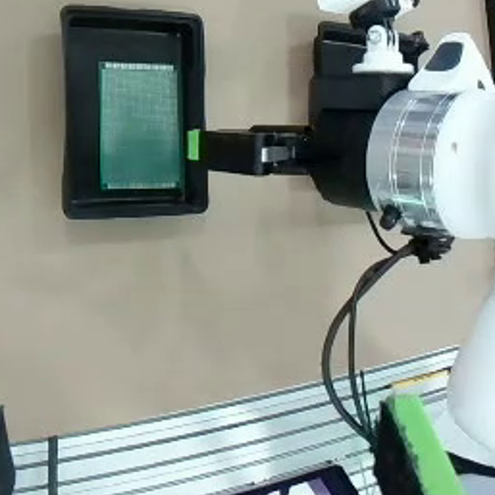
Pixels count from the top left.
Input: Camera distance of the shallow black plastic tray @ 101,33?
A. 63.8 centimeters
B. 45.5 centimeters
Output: A. 63.8 centimeters
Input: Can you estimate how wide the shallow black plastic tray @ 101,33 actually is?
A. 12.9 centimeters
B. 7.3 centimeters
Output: A. 12.9 centimeters
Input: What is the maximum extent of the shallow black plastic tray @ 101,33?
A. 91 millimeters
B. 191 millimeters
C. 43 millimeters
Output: B. 191 millimeters
